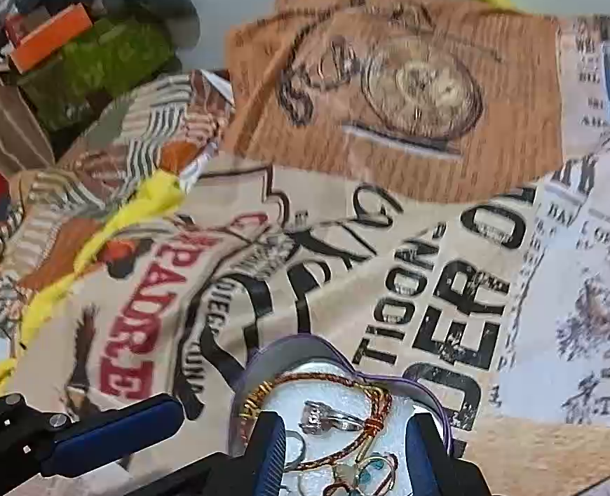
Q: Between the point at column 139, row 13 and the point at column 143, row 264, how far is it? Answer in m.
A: 1.426 metres
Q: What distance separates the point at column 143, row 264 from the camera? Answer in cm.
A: 29.8 centimetres
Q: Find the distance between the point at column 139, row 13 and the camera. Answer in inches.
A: 51.9 inches
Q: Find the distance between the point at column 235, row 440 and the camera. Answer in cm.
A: 18.6 centimetres
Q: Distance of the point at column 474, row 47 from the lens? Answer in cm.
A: 45.7 centimetres
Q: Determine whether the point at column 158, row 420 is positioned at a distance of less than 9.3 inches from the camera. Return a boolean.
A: true
